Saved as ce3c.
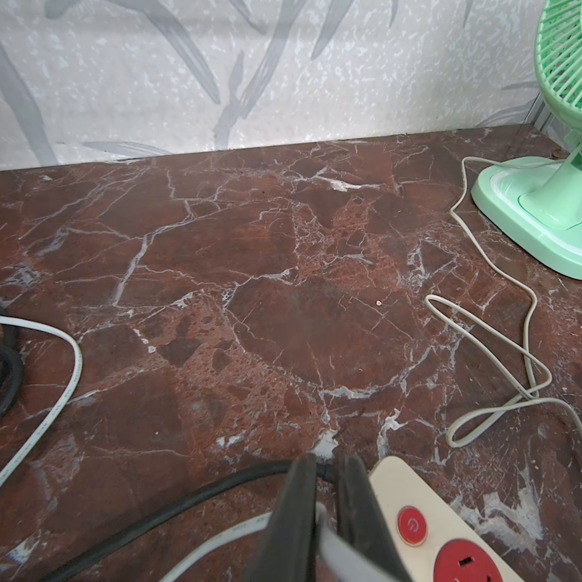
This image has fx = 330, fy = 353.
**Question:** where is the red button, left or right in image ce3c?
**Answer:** right

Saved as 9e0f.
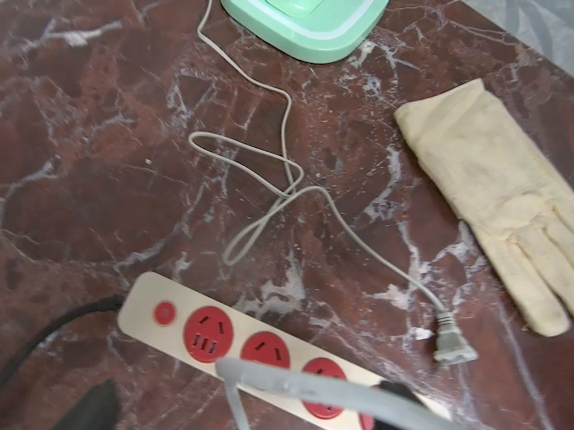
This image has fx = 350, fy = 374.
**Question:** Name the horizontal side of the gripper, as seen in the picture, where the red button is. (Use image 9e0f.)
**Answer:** left

